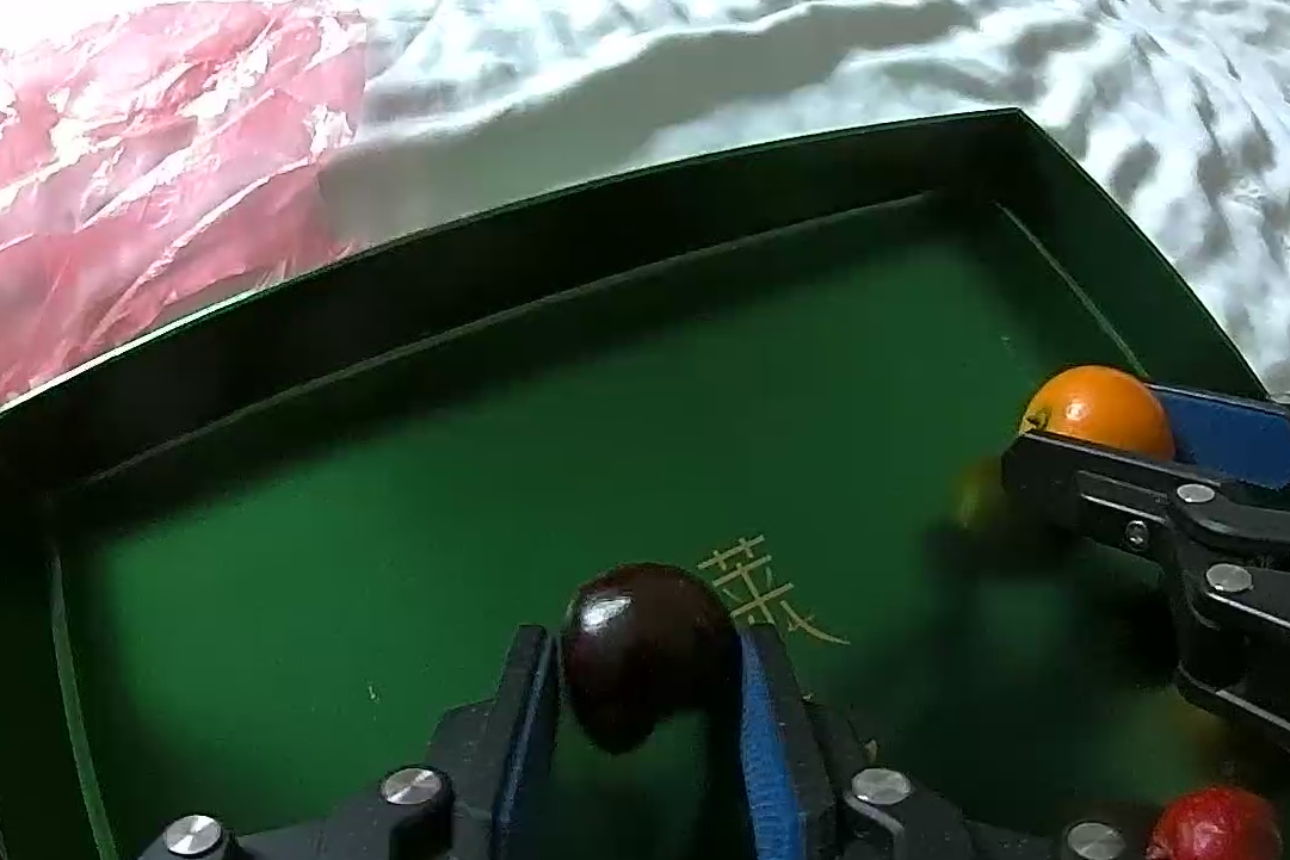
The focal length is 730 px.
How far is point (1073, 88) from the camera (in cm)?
24.0
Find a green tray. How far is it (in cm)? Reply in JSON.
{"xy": [517, 222], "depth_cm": 14.9}
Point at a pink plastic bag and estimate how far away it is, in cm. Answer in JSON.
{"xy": [39, 228], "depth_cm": 14.6}
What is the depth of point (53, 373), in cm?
13.4
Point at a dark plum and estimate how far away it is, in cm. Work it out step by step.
Location: (648, 663)
Edges: (566, 684), (727, 612)
Span in the image = sqrt((727 - 566)^2 + (684 - 612)^2) = 176 px
Actual span ≈ 2.9 cm
Depth = focal length * actual span / span in the image = 730 * 2.9 / 176 = 12.0 cm
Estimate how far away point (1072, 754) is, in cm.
12.7
